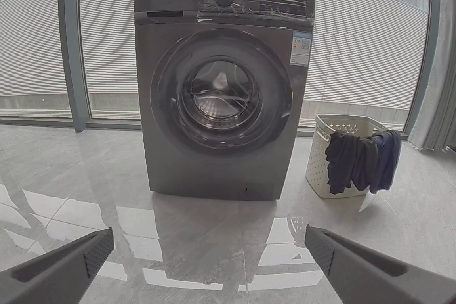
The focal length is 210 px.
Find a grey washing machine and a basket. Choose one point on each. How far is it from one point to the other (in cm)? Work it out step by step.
Grey washing machine: at (222, 55), depth: about 63.3 cm
Basket: at (336, 123), depth: about 96.4 cm
Offset across the image: about 66.1 cm
Depth offset = 96.4 - 63.3 = 33.1 cm
Distance = sqrt(offset across the image^2 + depth offset^2) = sqrt(66.1^2 + 33.1^2) = 73.9 cm
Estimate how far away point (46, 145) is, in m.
1.269
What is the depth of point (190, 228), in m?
0.746
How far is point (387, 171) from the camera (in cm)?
73.5
